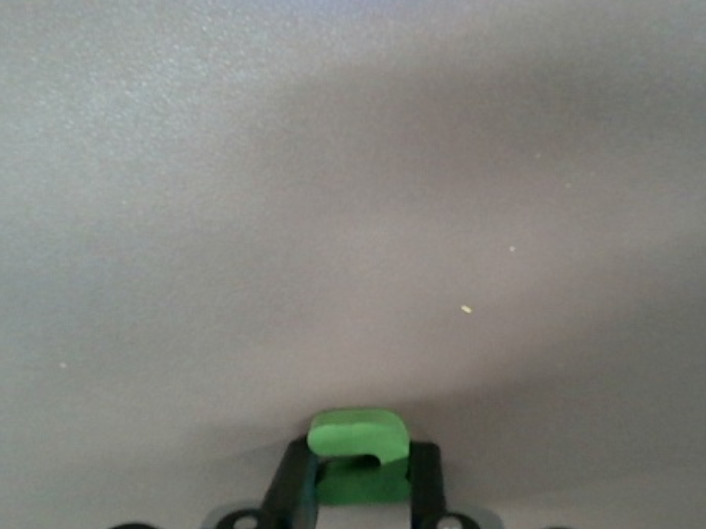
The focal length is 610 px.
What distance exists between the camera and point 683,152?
0.424ft

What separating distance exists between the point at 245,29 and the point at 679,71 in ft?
0.310

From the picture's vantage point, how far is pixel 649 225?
5.29 inches

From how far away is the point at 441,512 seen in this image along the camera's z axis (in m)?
0.121

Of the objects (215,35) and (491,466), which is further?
(491,466)

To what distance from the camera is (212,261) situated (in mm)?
149

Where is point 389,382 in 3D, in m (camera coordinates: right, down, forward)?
(0.009, 0.029, 0.152)

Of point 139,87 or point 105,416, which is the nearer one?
point 139,87

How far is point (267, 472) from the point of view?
16.3 centimetres

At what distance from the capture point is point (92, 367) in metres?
0.161

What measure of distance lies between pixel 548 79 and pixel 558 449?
9.1 cm

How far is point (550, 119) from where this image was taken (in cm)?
13.1

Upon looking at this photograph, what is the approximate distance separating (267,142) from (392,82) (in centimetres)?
3.1

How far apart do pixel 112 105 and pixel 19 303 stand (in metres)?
0.056

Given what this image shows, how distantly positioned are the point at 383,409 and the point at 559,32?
0.320ft

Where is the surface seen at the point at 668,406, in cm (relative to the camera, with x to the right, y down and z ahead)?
(7.9, 3.5, 14.5)

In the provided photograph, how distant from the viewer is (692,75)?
0.410 feet

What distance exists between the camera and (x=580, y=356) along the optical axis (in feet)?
0.475

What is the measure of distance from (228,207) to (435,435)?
0.076 metres

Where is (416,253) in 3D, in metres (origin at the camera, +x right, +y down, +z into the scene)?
(0.015, -0.003, 0.143)

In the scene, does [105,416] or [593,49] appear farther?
[105,416]
